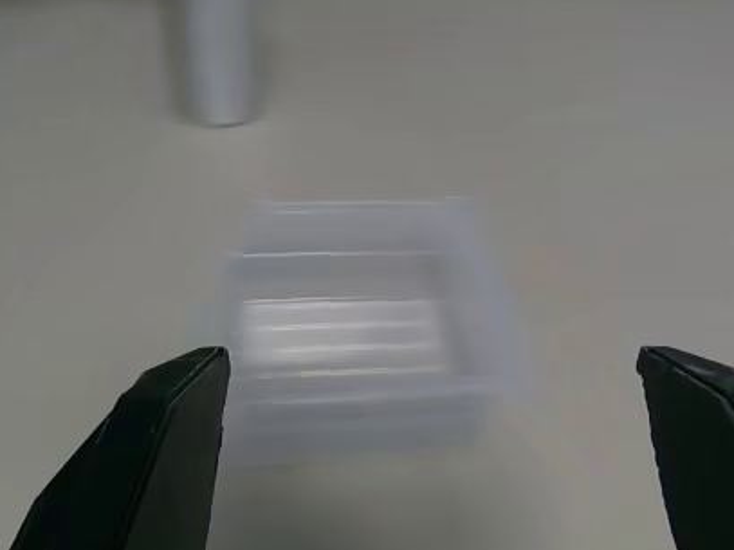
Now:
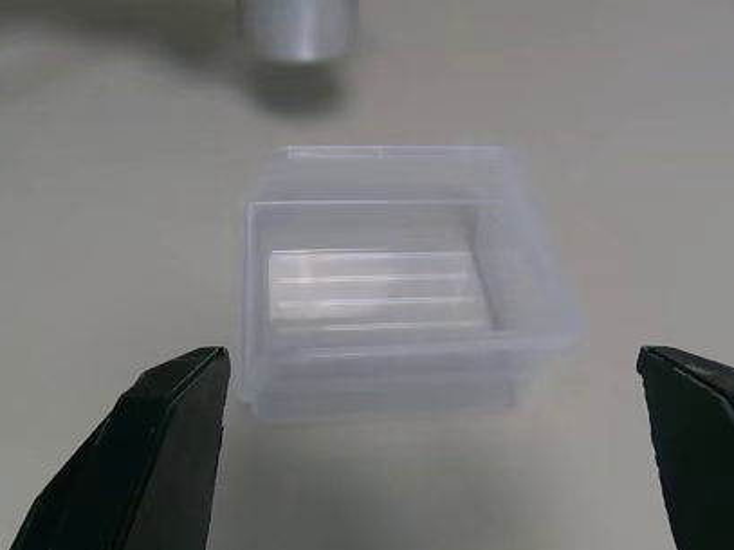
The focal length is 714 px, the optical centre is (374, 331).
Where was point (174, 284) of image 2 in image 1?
[154, 334]
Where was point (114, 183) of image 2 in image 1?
[96, 238]
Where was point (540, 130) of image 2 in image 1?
[499, 182]
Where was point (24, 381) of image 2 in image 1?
[11, 430]
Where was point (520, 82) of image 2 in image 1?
[480, 136]
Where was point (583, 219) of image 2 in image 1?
[539, 265]
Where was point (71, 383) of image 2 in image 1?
[56, 431]
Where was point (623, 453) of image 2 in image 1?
[577, 485]
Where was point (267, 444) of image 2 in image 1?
[244, 485]
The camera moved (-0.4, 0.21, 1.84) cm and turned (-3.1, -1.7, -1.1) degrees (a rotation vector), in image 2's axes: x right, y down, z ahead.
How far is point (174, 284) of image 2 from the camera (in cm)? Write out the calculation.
Same point in image 1: (154, 334)
Lens distortion: small
With the camera's turn undone = (154, 334) rotated by (3.1, 1.7, 1.1) degrees = (177, 291)
Parallax in y = 291 − 284 = 7 px, too small to triangulate
Depth ≈ 28.3 cm
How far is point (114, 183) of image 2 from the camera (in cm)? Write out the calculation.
Same point in image 1: (96, 238)
Lens distortion: small
With the camera's turn undone = (96, 238) rotated by (3.1, 1.7, 1.1) degrees = (120, 195)
Parallax in y = 195 − 183 = 12 px
Pixels from centre = 195 − 331 = -136 px
Depth = (focal length × move down − pixels from centre × move ahead) ÷ parallax = (714 × 0.21 − (-136) × 1.84) ÷ 12 = (149.94 − (-250.24)) ÷ 12 = 400.18 ÷ 12 = 33.3 cm
